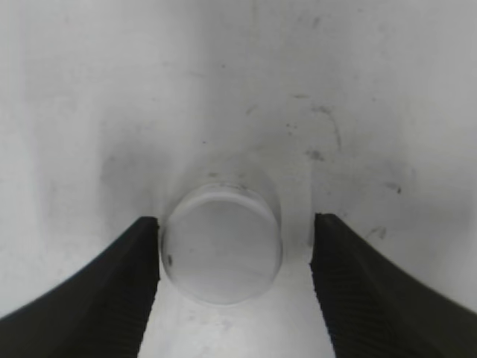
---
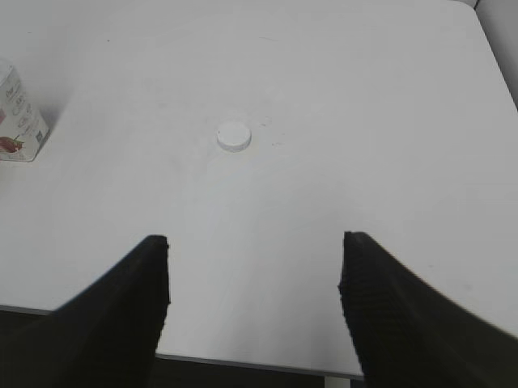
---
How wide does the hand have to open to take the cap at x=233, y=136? roughly 4.1 centimetres
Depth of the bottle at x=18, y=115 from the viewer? roughly 39.4 centimetres
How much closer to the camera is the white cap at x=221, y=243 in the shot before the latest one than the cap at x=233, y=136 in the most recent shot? 35.0 centimetres
